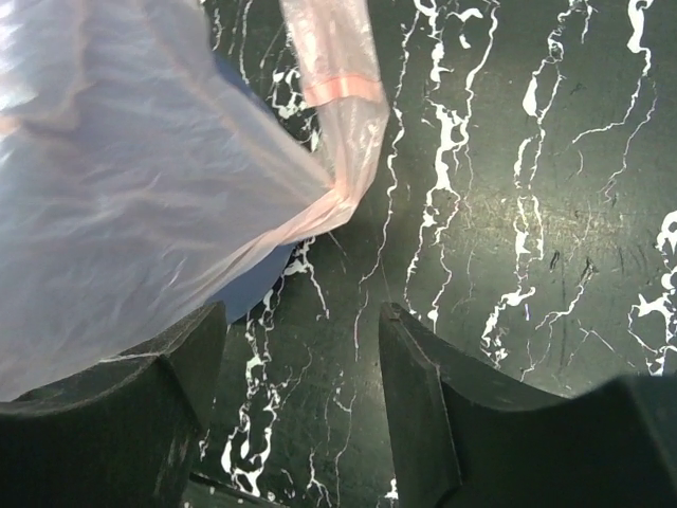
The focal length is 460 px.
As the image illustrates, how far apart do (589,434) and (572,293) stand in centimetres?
30.6

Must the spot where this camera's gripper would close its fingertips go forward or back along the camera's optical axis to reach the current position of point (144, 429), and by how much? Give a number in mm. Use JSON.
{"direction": "back", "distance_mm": 69}

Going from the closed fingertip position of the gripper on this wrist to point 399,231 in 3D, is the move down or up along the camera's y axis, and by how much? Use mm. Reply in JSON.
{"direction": "up", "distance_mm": 36}

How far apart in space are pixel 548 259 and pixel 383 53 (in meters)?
0.20

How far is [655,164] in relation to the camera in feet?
1.00

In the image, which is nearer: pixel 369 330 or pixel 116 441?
pixel 116 441

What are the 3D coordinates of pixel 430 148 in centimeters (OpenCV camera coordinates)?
(6.7, -7.8, 34.3)

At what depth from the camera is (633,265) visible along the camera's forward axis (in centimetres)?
30.6

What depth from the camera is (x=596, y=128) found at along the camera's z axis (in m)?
0.31

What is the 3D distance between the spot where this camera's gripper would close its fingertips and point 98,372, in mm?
70

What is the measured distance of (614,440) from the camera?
37 mm

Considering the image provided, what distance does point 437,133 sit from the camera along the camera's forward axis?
0.34m

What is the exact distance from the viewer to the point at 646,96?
12.10 inches

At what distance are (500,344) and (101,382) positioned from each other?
29.3 cm

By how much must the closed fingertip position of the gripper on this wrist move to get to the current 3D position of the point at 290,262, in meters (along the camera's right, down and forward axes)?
(-0.026, -0.012, 0.221)

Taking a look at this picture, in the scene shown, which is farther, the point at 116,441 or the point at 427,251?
the point at 427,251

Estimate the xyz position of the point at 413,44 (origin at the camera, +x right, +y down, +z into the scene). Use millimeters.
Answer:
(56, -158, 349)

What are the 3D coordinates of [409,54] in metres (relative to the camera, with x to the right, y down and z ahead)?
(0.054, -0.151, 0.350)

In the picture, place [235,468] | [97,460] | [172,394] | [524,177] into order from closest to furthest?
[97,460]
[172,394]
[524,177]
[235,468]

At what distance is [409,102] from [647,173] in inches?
6.56

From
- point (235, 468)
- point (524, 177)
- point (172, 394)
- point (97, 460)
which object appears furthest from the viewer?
point (235, 468)

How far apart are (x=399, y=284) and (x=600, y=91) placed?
0.19 meters

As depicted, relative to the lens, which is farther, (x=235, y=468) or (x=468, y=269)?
(x=235, y=468)

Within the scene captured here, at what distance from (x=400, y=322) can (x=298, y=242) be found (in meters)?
0.25

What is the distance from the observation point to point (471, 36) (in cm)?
33.8

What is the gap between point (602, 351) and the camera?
30.8cm

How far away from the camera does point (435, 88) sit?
13.54 inches
